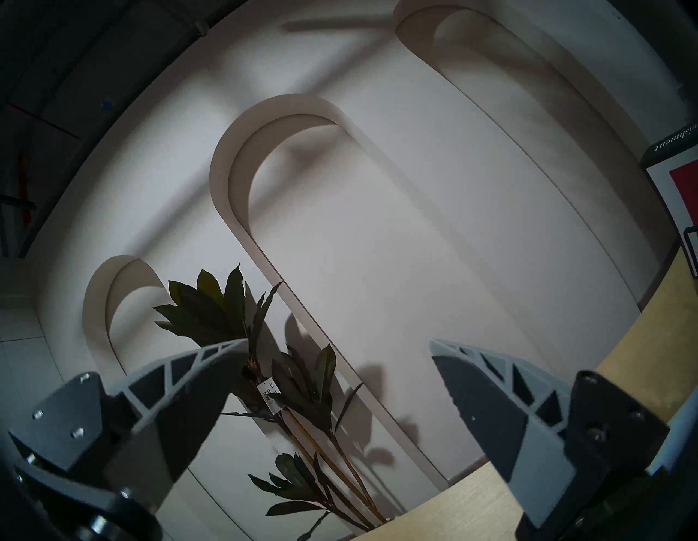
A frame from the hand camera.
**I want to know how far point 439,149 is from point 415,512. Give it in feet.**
~4.2 feet

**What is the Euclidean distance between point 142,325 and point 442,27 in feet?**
~8.7 feet

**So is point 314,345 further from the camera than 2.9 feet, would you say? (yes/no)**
yes

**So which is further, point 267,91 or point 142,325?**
point 142,325

